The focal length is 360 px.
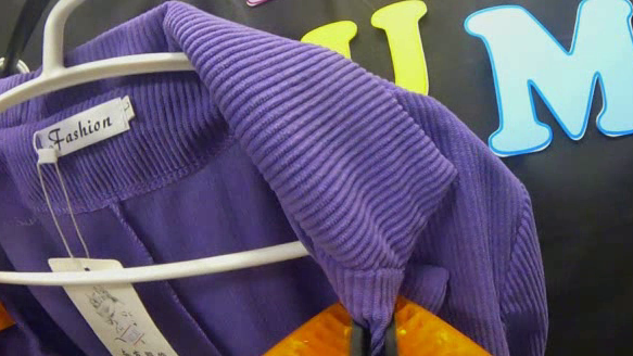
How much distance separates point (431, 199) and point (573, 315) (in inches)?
26.48

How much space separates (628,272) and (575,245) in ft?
0.474

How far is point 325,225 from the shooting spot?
0.346 feet

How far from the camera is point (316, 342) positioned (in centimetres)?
10.6

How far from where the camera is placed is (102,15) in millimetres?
964

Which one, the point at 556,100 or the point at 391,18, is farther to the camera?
the point at 391,18

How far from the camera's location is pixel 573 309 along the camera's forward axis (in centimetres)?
50.2

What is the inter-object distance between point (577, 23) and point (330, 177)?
0.651 m

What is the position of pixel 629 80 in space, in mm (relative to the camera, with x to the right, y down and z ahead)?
(545, -179, 403)

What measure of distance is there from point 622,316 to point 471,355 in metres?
0.714

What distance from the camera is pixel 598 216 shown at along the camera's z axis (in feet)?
1.546

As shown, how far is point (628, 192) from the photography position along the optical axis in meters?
0.434

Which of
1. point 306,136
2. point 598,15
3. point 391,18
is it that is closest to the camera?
point 306,136

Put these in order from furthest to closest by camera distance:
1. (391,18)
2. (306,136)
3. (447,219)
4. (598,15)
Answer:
1. (391,18)
2. (598,15)
3. (447,219)
4. (306,136)

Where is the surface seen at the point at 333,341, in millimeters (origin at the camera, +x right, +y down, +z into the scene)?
(4, 63, 106)

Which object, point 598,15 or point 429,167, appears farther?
point 598,15

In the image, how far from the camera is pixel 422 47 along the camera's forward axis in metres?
0.640

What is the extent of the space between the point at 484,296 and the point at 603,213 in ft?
1.801

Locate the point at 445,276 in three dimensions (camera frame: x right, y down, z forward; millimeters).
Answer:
(53, 49, 136)

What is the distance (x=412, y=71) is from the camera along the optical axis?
66.3 centimetres

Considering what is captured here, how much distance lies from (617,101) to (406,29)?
0.461 m

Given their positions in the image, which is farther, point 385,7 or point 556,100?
point 385,7

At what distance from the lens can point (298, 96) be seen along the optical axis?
10.6cm
